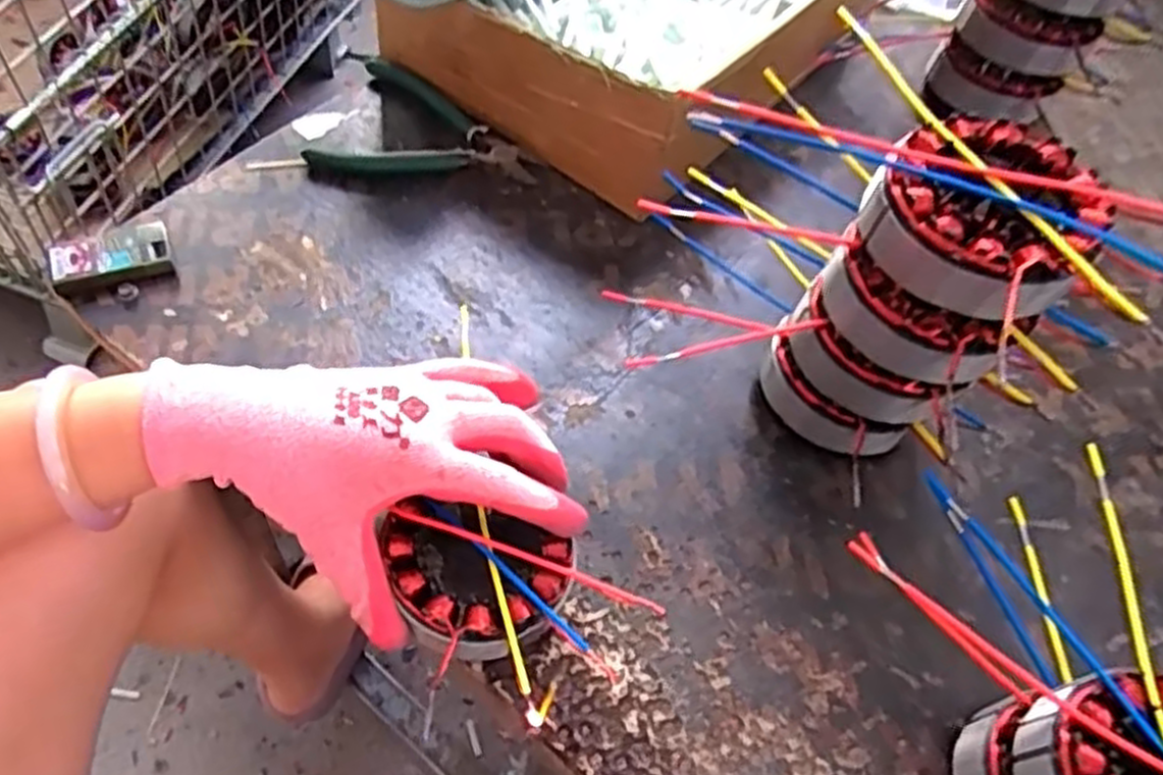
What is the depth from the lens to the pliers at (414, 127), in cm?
55.5
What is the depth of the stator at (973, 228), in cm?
33.8
